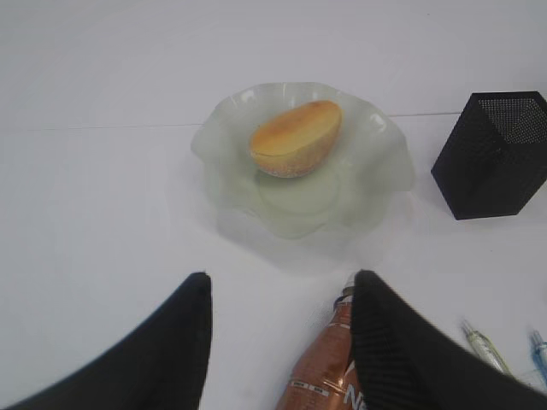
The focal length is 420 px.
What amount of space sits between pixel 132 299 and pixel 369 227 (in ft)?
0.704

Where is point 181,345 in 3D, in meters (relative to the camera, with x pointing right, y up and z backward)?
(-0.019, -0.032, -0.089)

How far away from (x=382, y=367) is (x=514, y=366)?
0.319 m

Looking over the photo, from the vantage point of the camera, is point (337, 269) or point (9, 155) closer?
point (337, 269)

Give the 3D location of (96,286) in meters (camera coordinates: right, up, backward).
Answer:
(-0.153, -0.082, -0.365)

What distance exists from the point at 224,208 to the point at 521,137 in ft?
0.954

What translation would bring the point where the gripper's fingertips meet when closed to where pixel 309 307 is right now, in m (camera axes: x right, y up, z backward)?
(0.029, -0.069, -0.243)

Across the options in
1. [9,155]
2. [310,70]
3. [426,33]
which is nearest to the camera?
[9,155]

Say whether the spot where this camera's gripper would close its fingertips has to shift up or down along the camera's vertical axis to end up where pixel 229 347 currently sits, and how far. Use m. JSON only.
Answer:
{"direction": "down", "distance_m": 0.093}

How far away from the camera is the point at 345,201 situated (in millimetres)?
441

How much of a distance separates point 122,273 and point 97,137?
0.607ft

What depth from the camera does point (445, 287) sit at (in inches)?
15.16

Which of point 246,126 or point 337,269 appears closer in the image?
point 337,269

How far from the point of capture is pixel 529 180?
397mm

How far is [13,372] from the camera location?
31.5 cm

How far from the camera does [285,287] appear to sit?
375 mm

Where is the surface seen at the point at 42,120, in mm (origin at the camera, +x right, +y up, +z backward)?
(-271, 82, -495)

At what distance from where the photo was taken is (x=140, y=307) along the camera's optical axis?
354 mm

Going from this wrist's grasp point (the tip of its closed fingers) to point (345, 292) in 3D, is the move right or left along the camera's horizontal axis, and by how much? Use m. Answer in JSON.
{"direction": "right", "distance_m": 0.055}

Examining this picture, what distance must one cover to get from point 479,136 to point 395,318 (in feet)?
1.140

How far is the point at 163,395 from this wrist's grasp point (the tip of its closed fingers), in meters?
0.050

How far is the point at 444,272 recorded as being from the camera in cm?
39.5

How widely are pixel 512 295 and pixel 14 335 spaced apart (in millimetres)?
423

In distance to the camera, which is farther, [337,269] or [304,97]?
[304,97]

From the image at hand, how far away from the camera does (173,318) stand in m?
0.091

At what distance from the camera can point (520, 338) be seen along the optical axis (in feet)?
1.173

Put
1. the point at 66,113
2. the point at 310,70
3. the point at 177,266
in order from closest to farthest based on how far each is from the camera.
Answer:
1. the point at 177,266
2. the point at 66,113
3. the point at 310,70
